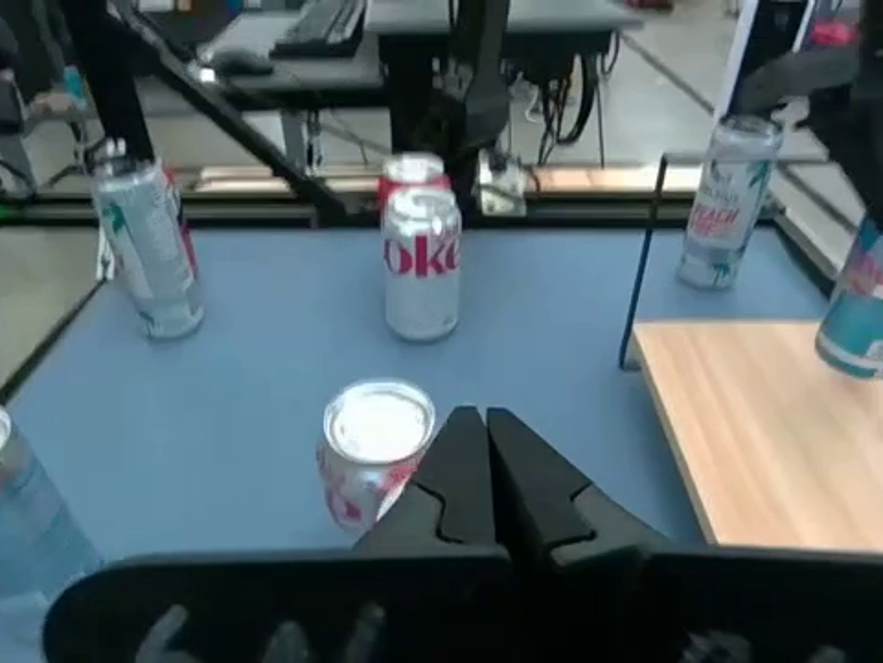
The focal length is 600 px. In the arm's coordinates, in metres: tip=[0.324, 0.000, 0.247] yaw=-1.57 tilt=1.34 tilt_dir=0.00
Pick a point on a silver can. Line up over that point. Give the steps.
Silver can: at (424, 220)
Spot straight below the gripper: below the image
Offset right in the image ≈ -0.014 m
Offset up in the image ≈ 0.353 m
Image right, in the arm's axes = (cos(yaw), sin(yaw)) = (cos(-1.57), sin(-1.57)) = (0.001, -1.000)
Image up, in the arm's axes = (-sin(yaw), cos(yaw)) = (1.000, 0.001)
Move = offset right × image right + offset up × image up = -0.014 × (0.001, -1.000) + 0.353 × (1.000, 0.001) = (0.353, 0.014) m
New position = tip + move = (0.324, 0.000) + (0.353, 0.014) = (0.677, 0.014) m
Length of the move = √(0.353² + 0.014²) = 0.353 m
Already lined up (within 0.02 m)? 0.353 ≥ 0.02, so no
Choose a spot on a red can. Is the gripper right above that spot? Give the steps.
Red can: at (414, 168)
Spot straight below the gripper: below the image
Offset right in the image ≈ -0.022 m
Offset up in the image ≈ 0.426 m
Image right, in the arm's axes = (cos(yaw), sin(yaw)) = (cos(-1.57), sin(-1.57)) = (0.001, -1.000)
Image up, in the arm's axes = (-sin(yaw), cos(yaw)) = (1.000, 0.001)
Move = offset right × image right + offset up × image up = -0.022 × (0.001, -1.000) + 0.426 × (1.000, 0.001) = (0.426, 0.022) m
New position = tip + move = (0.324, 0.000) + (0.426, 0.022) = (0.750, 0.022) m
Length of the move = √(0.426² + 0.022²) = 0.427 m
Lined up (within 0.02 m)? 0.427 ≥ 0.02, so no
